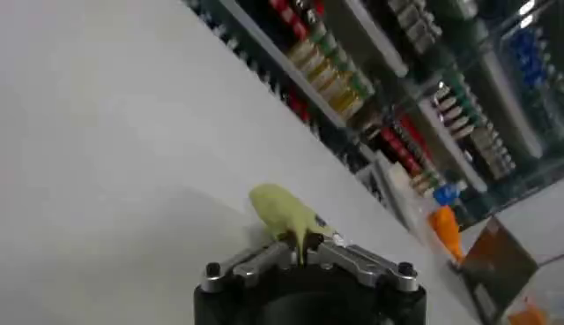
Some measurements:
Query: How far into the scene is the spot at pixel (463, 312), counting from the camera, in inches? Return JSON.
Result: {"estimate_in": 30.6}
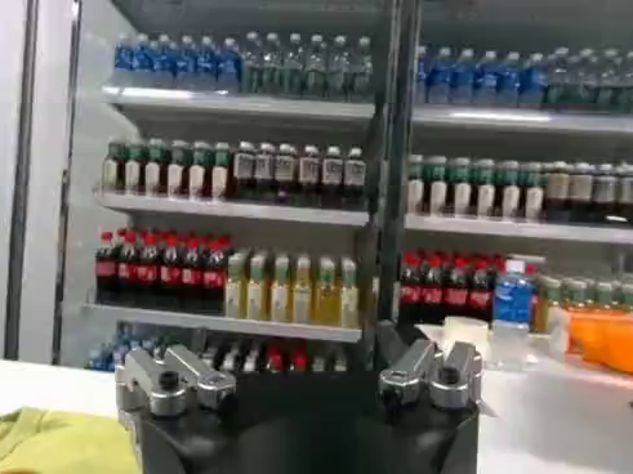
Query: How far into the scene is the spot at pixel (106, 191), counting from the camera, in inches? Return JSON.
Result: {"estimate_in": 53.3}
